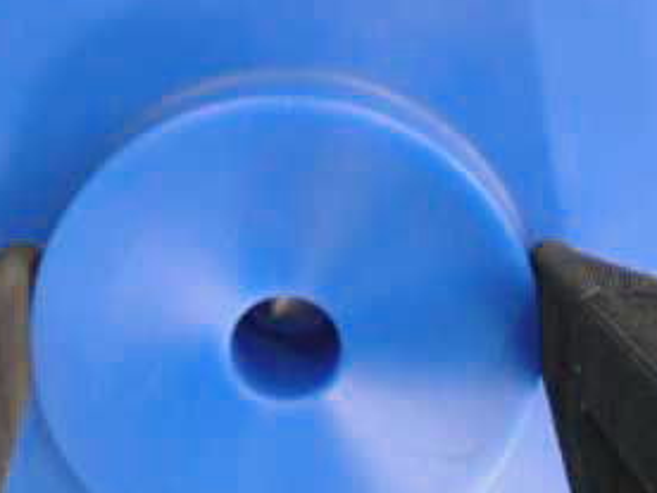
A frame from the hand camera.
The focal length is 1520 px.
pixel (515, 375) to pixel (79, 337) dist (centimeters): 4.5
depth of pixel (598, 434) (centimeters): 14.5
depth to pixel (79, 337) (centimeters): 15.7
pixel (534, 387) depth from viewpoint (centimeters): 15.7
